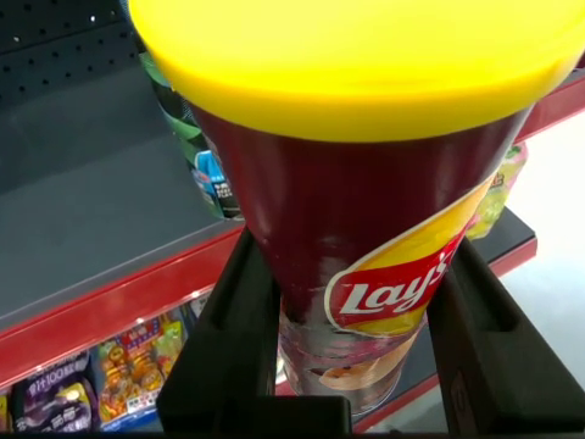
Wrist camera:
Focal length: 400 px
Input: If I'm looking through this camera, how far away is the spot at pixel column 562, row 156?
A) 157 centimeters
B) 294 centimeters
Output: A) 157 centimeters
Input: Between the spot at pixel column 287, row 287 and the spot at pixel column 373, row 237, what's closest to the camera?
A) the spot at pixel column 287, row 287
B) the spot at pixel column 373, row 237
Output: B) the spot at pixel column 373, row 237
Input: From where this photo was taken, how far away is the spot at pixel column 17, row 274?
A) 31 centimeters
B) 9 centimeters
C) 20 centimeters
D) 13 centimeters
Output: A) 31 centimeters
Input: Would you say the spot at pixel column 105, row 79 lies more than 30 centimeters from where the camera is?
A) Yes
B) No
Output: A) Yes
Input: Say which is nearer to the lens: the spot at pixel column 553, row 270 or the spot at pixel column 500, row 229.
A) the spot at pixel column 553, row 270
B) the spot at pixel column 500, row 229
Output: B) the spot at pixel column 500, row 229
